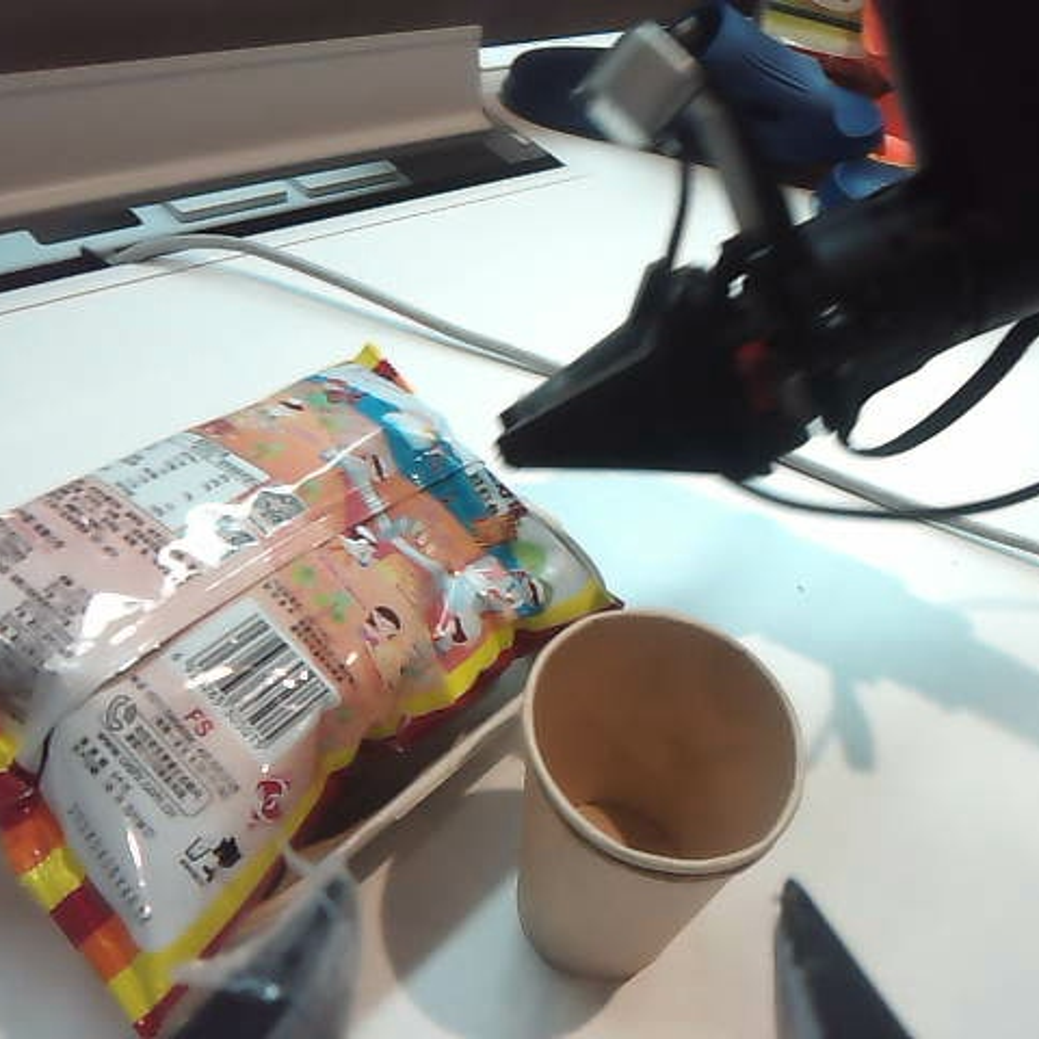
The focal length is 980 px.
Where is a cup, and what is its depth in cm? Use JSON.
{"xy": [659, 791], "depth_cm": 31.8}
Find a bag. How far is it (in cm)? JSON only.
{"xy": [230, 652], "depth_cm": 24.5}
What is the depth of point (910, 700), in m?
0.409
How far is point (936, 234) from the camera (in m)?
0.293
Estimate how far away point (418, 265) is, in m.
0.556
